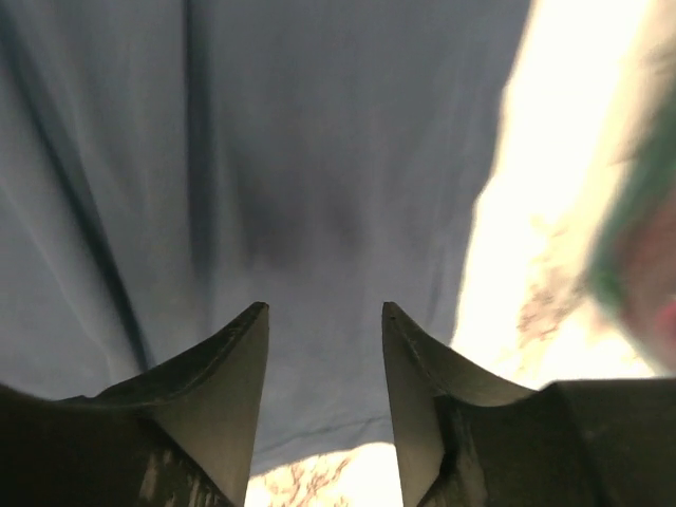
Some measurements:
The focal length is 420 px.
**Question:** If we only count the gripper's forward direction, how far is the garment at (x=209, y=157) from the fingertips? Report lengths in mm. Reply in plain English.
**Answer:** Estimated 35 mm.

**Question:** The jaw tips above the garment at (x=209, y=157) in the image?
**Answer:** No.

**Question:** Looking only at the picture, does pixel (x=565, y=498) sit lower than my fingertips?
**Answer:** Yes.

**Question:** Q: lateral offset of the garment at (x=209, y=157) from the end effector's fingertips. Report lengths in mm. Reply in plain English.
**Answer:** Just about 38 mm left.

